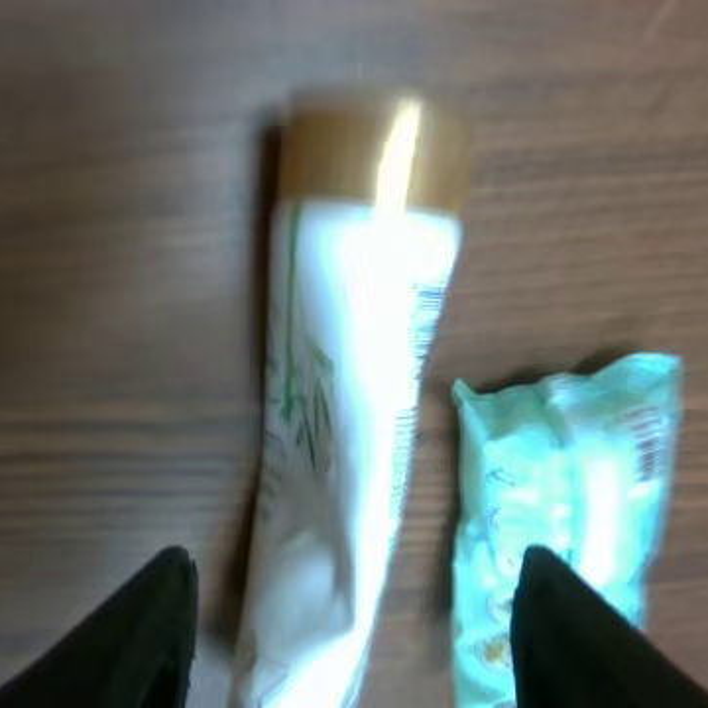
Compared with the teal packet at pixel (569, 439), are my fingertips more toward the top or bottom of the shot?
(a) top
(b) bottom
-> b
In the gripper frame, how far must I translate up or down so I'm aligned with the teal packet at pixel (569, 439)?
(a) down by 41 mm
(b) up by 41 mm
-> a
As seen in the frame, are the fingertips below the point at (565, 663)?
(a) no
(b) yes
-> a
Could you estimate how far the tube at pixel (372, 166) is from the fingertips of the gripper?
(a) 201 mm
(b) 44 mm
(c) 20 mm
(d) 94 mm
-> d
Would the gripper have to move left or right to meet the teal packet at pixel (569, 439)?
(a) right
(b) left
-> a
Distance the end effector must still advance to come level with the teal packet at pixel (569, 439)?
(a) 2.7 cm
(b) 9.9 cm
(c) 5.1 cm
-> b
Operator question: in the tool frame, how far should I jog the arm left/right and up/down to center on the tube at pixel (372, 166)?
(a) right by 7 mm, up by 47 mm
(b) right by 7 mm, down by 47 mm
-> a
